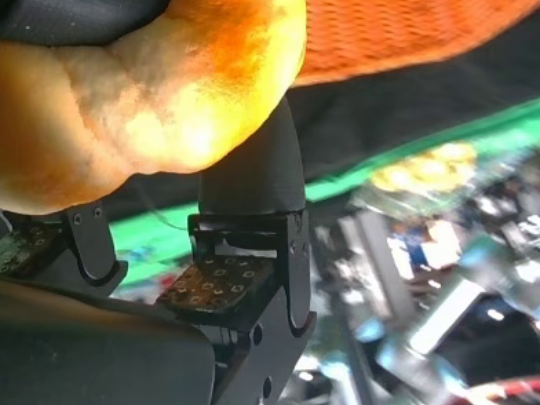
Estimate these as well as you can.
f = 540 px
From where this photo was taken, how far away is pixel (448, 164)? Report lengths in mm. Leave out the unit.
951
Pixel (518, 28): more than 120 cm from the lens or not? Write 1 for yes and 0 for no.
0
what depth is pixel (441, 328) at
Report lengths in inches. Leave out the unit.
60.4
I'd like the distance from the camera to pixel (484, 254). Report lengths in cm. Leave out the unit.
134.8
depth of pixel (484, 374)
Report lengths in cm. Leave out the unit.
578.9
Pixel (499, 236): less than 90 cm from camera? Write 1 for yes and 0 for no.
0
